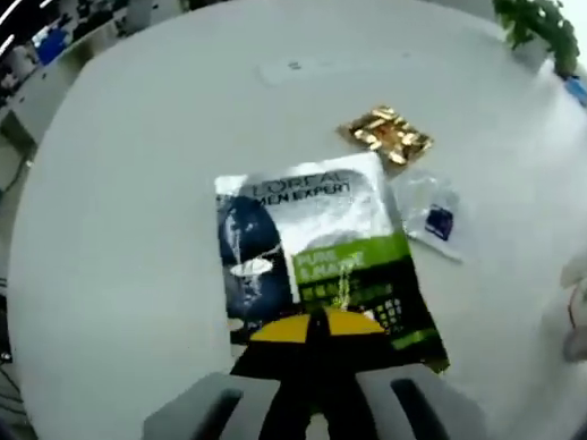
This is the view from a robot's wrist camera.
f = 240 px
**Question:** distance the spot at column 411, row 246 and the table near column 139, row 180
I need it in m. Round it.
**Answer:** 0.22

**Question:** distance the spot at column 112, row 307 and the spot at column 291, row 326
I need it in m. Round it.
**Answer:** 0.13

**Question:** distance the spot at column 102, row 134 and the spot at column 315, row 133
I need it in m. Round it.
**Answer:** 0.26

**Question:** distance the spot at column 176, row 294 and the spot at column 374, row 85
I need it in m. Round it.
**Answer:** 0.26

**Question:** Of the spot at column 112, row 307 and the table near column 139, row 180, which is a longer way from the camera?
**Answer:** table near column 139, row 180

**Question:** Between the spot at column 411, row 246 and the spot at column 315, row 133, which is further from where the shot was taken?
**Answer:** spot at column 315, row 133

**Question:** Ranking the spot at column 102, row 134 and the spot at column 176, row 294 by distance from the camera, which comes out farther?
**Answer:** spot at column 102, row 134

